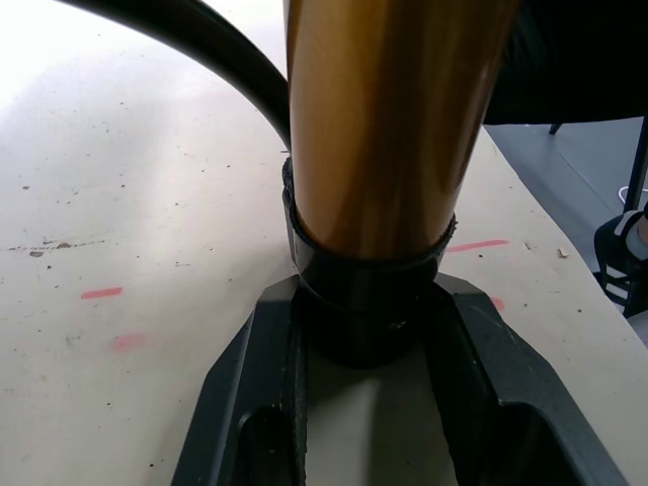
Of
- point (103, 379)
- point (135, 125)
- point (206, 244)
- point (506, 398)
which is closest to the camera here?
point (506, 398)

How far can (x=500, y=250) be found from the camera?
117 mm

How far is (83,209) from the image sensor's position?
13.5 cm

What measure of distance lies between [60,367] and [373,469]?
0.078 m

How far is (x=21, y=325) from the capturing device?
105 mm

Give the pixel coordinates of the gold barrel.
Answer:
(385, 122)

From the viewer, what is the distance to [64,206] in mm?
136

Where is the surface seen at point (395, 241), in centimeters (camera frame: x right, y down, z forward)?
(1.1, 0.0, 6.2)

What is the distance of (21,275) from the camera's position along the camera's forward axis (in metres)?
0.116

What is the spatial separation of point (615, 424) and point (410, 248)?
0.211 feet

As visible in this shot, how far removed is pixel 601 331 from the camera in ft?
0.321

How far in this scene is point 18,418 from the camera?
0.088 m

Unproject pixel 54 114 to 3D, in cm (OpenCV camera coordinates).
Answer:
(-12.6, -5.9, 18.1)

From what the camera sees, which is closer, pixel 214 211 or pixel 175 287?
pixel 175 287

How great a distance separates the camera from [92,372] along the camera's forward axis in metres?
0.095

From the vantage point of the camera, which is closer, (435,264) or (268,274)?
(435,264)

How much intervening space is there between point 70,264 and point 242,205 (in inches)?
2.15

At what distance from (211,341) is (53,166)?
10.9cm
